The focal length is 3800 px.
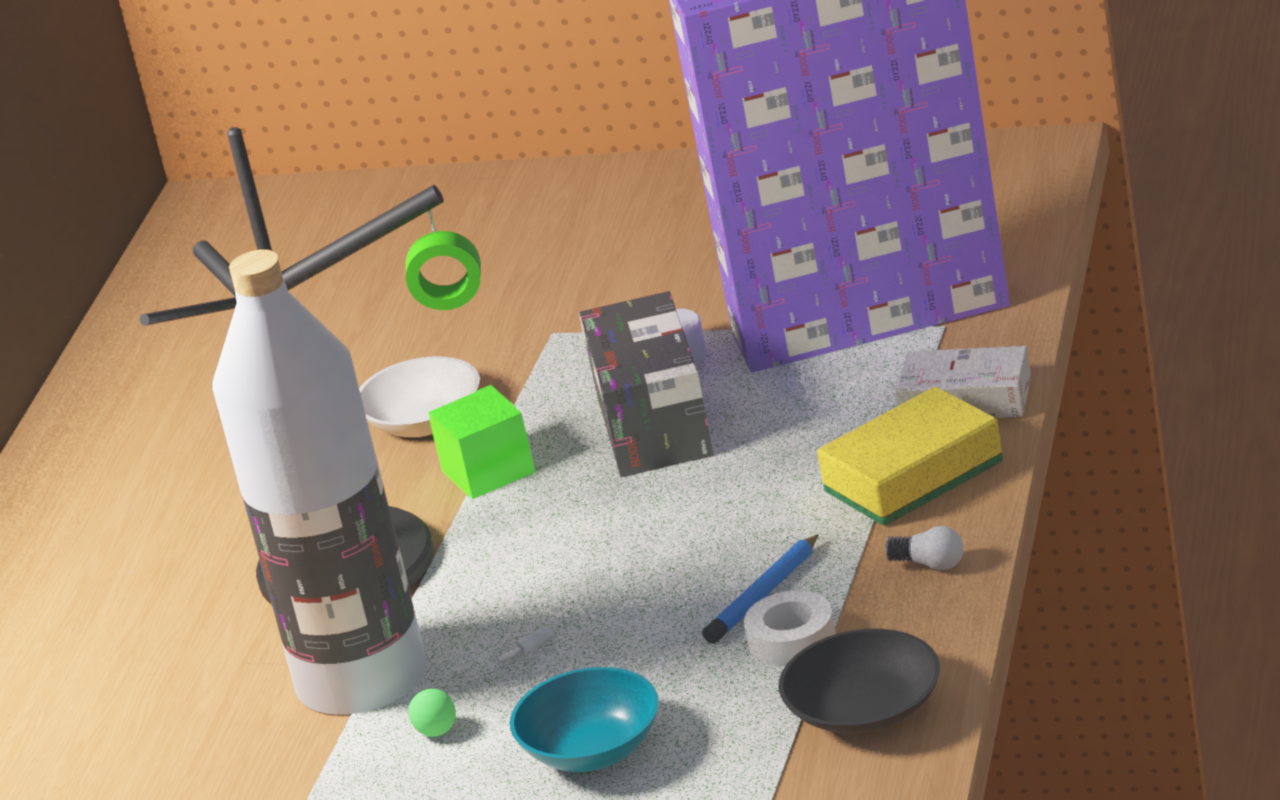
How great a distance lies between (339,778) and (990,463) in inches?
19.58

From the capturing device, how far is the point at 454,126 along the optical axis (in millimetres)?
3077

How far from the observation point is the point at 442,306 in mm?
2472

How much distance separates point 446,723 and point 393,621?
8.0 cm

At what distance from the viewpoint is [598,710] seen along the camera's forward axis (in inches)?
93.93

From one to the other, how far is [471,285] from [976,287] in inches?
17.18

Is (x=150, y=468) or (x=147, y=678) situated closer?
(x=147, y=678)

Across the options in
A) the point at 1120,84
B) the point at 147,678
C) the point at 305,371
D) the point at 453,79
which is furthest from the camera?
the point at 1120,84

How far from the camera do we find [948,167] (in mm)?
2674

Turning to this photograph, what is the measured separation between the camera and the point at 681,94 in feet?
9.907

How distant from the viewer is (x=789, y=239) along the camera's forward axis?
2676 millimetres

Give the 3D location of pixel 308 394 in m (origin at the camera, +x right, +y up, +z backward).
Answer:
(-0.203, 0.003, -2.328)

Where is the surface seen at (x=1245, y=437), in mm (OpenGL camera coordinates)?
(607, -38, -3811)

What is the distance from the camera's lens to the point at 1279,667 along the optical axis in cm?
347.3

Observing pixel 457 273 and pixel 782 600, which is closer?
pixel 782 600

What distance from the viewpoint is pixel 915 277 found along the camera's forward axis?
2.711m

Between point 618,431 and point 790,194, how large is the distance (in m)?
0.209
